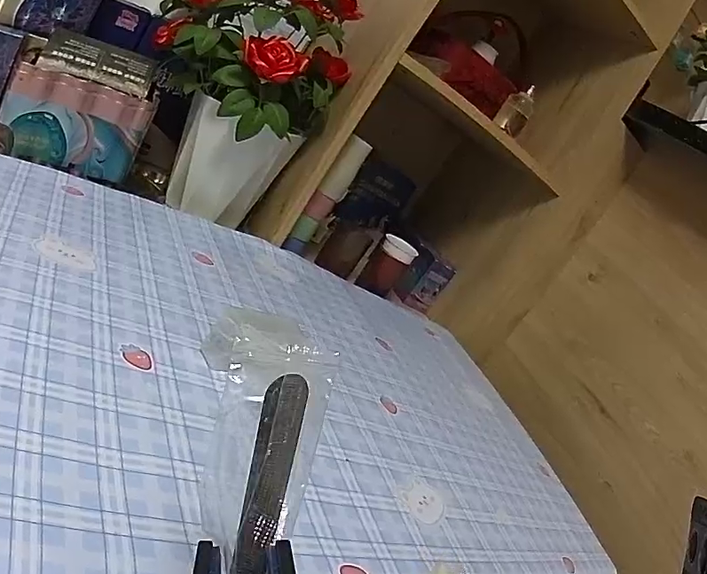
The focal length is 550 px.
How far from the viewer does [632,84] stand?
895 millimetres

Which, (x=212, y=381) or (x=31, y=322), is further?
(x=212, y=381)

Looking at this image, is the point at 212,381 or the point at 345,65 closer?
the point at 212,381

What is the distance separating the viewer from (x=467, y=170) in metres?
1.18

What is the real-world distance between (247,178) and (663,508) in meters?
0.81

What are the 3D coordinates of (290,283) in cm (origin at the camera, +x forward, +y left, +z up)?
(73.2, 8.4, 0.4)

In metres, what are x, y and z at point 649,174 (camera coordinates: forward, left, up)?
(0.958, -0.590, 0.252)

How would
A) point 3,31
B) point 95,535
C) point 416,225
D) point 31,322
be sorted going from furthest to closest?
point 416,225
point 3,31
point 31,322
point 95,535

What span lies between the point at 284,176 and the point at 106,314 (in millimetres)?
485

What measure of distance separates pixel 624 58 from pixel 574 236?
0.39 m

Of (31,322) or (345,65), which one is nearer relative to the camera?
(31,322)

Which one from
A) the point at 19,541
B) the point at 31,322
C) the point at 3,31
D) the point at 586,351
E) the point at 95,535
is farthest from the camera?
the point at 586,351

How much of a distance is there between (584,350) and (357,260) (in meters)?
0.45

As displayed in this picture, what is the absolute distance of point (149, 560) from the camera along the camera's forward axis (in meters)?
0.25

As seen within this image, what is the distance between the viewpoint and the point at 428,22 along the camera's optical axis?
39.79 inches

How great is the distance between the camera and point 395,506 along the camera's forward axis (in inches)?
17.27

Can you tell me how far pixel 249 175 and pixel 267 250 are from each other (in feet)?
0.37

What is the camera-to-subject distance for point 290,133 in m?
0.76

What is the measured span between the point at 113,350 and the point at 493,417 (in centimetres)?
58.0

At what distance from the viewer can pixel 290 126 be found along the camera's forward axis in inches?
29.83

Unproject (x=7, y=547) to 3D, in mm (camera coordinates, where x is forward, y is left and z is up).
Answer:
(198, 163, -119)

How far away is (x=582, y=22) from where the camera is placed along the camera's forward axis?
1008mm

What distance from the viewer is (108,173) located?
2.214ft
